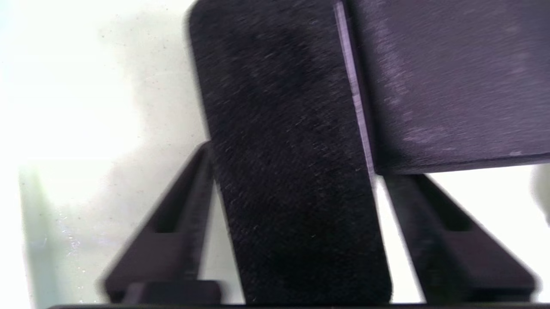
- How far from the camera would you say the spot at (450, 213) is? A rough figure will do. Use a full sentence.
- The spot at (450, 213) lies at roughly 9 centimeters from the camera.
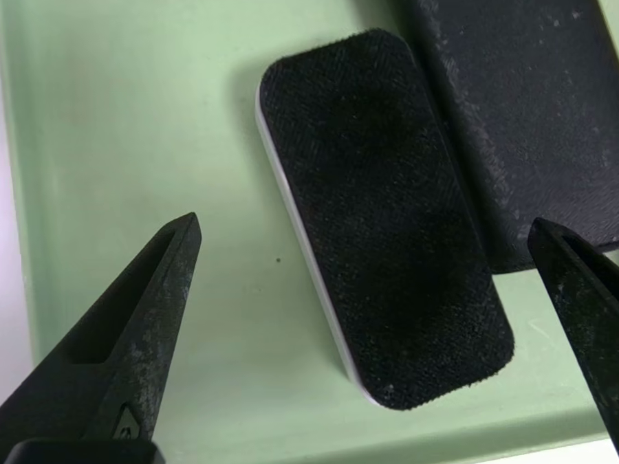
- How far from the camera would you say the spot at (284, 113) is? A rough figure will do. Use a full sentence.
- The spot at (284, 113) lies at roughly 15 centimeters from the camera.
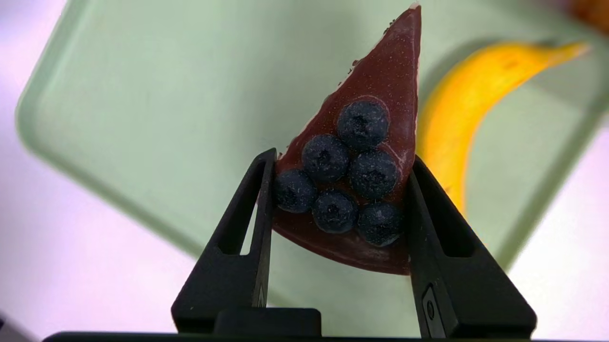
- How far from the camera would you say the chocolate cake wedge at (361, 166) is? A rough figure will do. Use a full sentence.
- The chocolate cake wedge at (361, 166) lies at roughly 11 centimeters from the camera.
